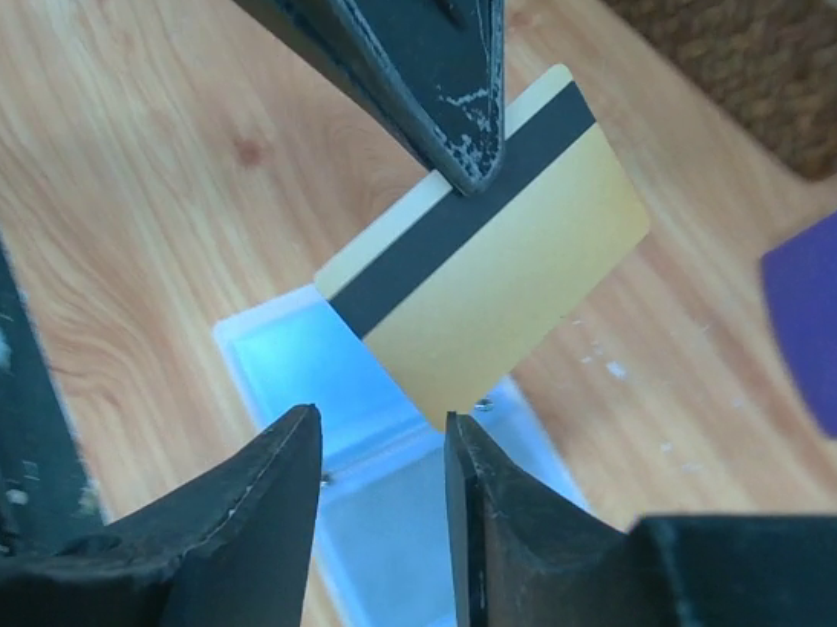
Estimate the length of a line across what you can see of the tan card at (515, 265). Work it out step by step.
Real size ≈ 4.9 cm
Endpoints: (435, 172), (561, 318)
Apparent size = √((561 − 435)² + (318 − 172)²) = 193 px
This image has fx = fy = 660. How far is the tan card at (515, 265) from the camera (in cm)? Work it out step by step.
Distance from the camera = focal length × real size ÷ apparent size = 660 × 4.9 ÷ 193 = 16.8 cm
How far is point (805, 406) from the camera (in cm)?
28.7
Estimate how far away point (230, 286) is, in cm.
28.6
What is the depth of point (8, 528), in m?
0.243
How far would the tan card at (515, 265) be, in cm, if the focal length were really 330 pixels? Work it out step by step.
Distance from the camera = focal length × real size ÷ apparent size = 330 × 4.9 ÷ 193 = 8.4 cm
